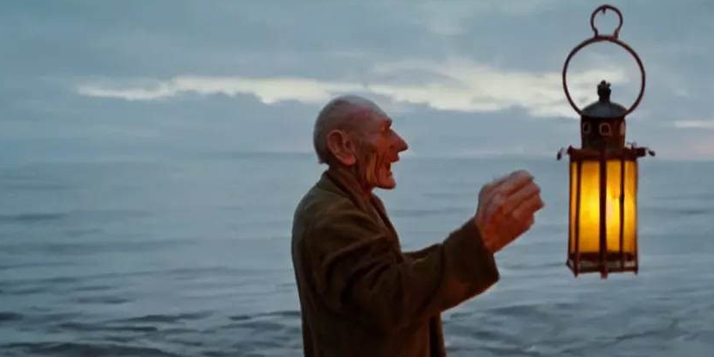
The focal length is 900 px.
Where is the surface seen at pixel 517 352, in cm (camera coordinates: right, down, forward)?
(103, 112, 579)

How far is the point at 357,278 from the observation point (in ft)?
5.36

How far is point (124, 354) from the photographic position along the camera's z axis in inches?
230

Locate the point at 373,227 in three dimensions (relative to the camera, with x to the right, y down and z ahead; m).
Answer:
(0.03, 0.09, 1.71)

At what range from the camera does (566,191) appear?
2150 cm

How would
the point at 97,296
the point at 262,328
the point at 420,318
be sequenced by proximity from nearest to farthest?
the point at 420,318
the point at 262,328
the point at 97,296

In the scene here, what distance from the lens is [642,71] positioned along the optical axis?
2060 millimetres

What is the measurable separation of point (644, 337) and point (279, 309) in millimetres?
2737

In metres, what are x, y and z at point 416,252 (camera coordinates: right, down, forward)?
(0.12, 0.15, 1.82)

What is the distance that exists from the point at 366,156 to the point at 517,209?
353mm

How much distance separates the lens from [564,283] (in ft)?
26.9

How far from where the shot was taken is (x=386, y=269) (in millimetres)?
1629

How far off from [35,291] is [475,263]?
7.33 meters

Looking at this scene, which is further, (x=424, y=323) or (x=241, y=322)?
(x=241, y=322)

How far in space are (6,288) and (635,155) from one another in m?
7.40

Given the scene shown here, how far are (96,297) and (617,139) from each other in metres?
6.44

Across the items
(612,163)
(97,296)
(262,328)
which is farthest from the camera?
(97,296)

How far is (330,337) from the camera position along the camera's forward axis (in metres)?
1.78

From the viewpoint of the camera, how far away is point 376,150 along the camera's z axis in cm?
181

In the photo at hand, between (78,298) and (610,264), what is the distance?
638 centimetres

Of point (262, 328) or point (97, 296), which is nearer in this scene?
point (262, 328)

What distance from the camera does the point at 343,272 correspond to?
165cm

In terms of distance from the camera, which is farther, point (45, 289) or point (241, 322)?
point (45, 289)
